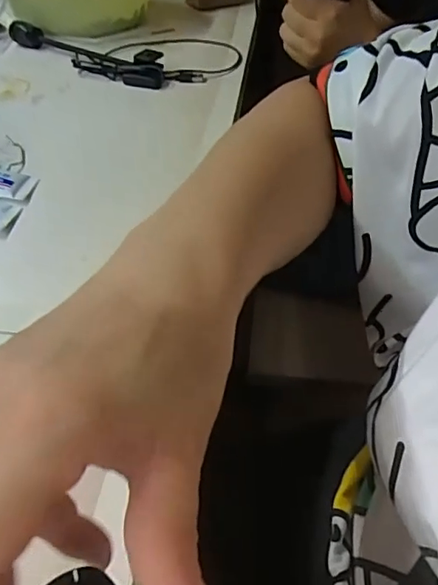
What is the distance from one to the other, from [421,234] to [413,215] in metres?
0.014

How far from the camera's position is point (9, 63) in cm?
63.3

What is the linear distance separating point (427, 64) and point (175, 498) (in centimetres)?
22.6

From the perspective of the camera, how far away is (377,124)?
268 mm

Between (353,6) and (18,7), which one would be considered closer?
(353,6)

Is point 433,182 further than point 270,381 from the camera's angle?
No

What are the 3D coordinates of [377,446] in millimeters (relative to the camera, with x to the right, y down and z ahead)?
(73, 71, 241)

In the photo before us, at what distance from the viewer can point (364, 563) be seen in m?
0.265

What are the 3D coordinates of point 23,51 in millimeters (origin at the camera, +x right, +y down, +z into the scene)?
(-248, -306, 659)

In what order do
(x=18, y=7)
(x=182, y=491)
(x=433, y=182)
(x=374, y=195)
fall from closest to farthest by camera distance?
(x=182, y=491)
(x=433, y=182)
(x=374, y=195)
(x=18, y=7)

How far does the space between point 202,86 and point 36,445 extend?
54.3cm

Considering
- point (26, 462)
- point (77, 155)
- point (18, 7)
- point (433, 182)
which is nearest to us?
point (26, 462)

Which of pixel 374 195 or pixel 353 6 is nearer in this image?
pixel 374 195

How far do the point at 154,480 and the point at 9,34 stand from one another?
70.6 cm

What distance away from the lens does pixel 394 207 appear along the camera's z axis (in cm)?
28.7

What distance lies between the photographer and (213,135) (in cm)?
61.6

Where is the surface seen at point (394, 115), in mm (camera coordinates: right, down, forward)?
(87, -88, 260)

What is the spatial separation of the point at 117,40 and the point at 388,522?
64.9 centimetres

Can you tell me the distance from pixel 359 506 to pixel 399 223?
0.158 metres

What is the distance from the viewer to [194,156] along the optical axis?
0.602m

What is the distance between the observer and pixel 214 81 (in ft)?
1.981

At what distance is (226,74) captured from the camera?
0.612 m

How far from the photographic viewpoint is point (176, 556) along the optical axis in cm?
13.7
